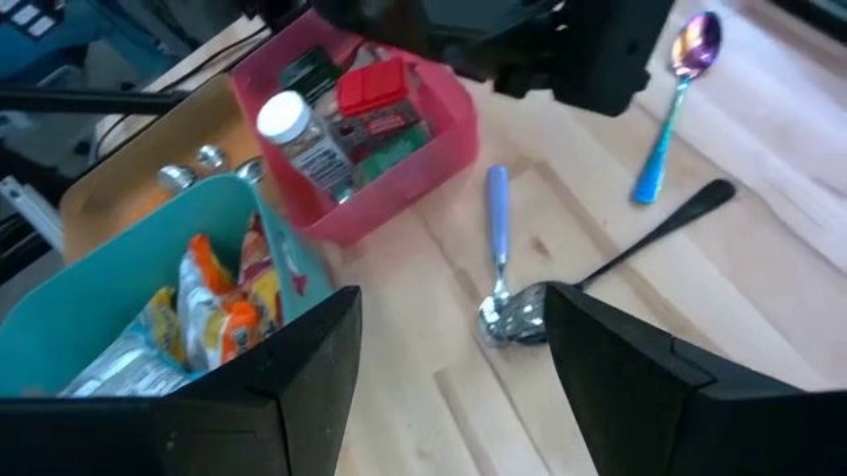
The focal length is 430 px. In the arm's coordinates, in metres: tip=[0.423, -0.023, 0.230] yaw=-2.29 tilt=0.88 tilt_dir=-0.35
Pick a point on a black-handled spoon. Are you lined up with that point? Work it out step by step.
Black-handled spoon: at (635, 245)
Going straight down, the gripper lands at: (570, 393)
Gap right in the image ≈ 0.064 m
Gap up in the image ≈ 0.105 m
Image right, in the arm's axes = (cos(yaw), sin(yaw)) = (cos(-2.29), sin(-2.29)) = (-0.659, -0.752)
Image up, in the arm's axes = (-sin(yaw), cos(yaw)) = (0.752, -0.659)
Move = gap right × image right + gap up × image up = 0.064 × (-0.659, -0.752) + 0.105 × (0.752, -0.659) = (0.037, -0.117) m
Target = tip + move = (0.423, -0.023) + (0.037, -0.117) = (0.460, -0.140) m
Length of the move = √(0.037² + (-0.117)²) = 0.123 m
Lined up (within 0.02 m)? 0.123 ≥ 0.02, so no
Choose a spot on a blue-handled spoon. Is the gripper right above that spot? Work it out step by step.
Blue-handled spoon: at (496, 238)
Going straight down, the gripper lands at: (570, 393)
Gap right in the image ≈ -0.041 m
Gap up in the image ≈ 0.124 m
Image right, in the arm's axes = (cos(yaw), sin(yaw)) = (cos(-2.29), sin(-2.29)) = (-0.659, -0.752)
Image up, in the arm's axes = (-sin(yaw), cos(yaw)) = (0.752, -0.659)
Move = gap right × image right + gap up × image up = -0.041 × (-0.659, -0.752) + 0.124 × (0.752, -0.659) = (0.120, -0.051) m
Target = tip + move = (0.423, -0.023) + (0.120, -0.051) = (0.543, -0.074) m
Length of the move = √(0.120² + (-0.051)²) = 0.130 m
Lined up (within 0.02 m)? 0.130 ≥ 0.02, so no
